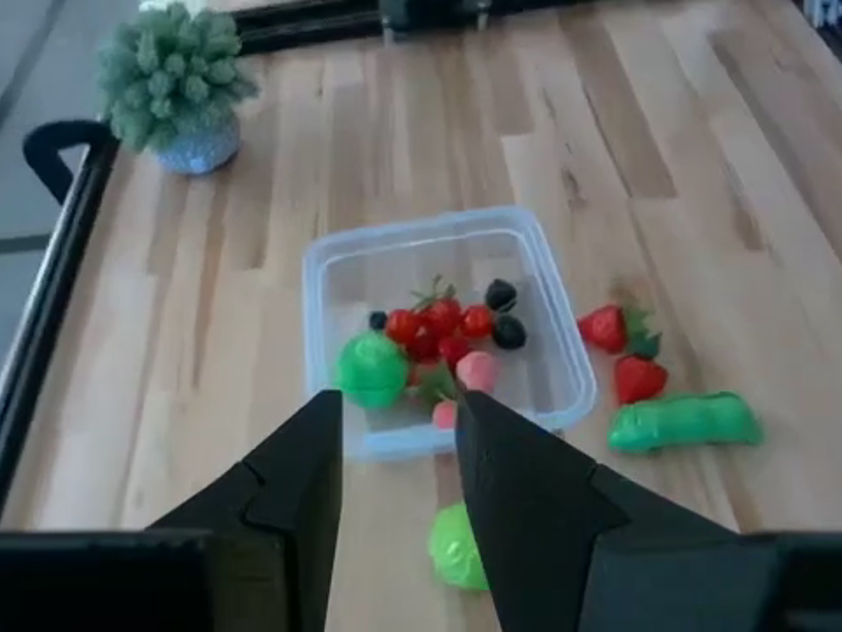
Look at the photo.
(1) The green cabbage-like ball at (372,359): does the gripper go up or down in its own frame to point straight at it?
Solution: down
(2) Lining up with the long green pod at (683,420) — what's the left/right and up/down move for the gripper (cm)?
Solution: right by 19.1 cm, down by 12.2 cm
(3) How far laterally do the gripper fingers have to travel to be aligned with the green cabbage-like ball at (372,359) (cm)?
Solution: left by 0.2 cm
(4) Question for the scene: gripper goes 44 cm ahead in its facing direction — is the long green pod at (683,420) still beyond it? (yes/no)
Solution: no
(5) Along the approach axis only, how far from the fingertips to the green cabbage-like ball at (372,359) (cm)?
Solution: 25.5 cm
